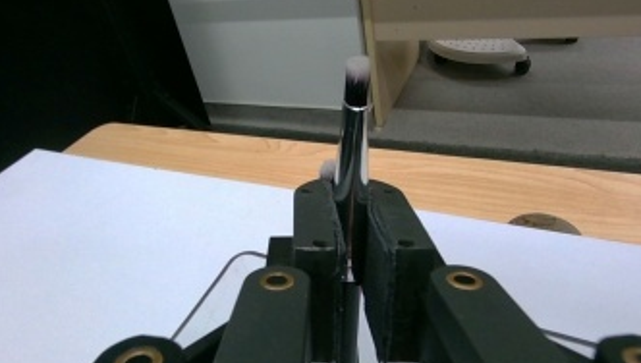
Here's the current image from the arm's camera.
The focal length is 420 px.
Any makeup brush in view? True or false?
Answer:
True.
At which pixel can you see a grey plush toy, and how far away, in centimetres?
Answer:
I don't see any grey plush toy in this image.
